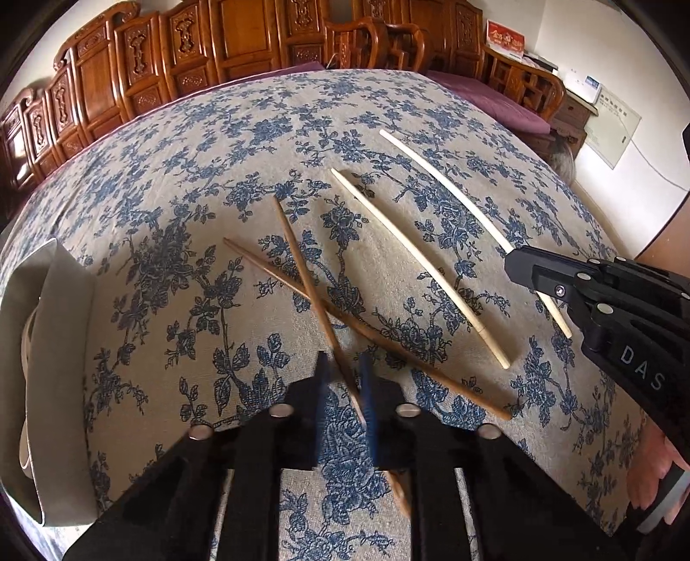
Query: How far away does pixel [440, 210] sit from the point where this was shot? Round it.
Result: Roughly 0.19 meters from the viewpoint.
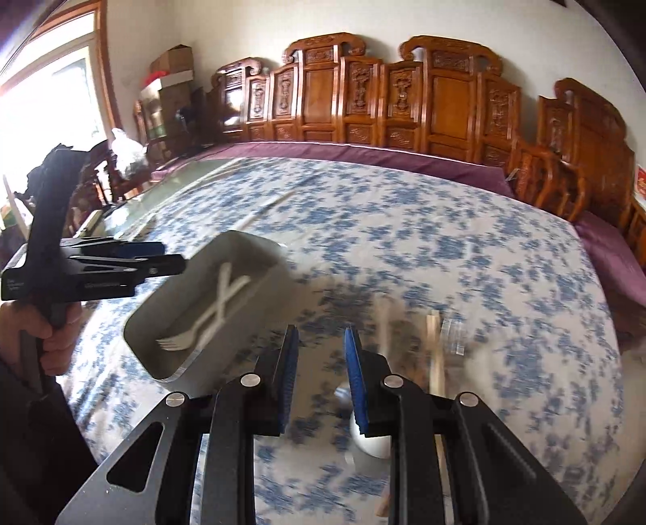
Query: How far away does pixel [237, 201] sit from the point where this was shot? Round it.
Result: Roughly 0.52 meters from the viewpoint.
